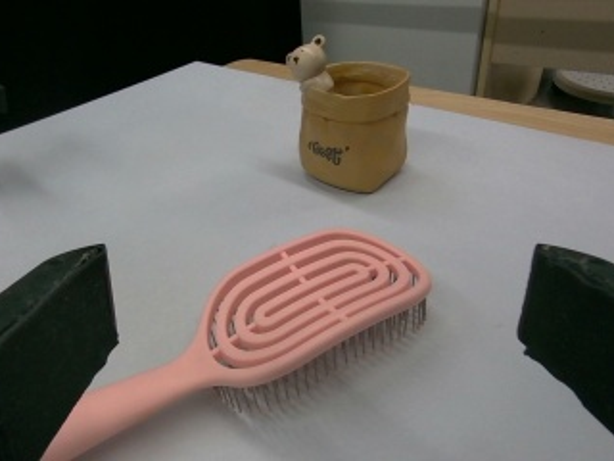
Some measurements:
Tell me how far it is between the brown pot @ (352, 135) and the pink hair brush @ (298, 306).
14.6 cm
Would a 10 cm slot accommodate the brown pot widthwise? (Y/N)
Y
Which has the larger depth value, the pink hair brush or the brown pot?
The brown pot
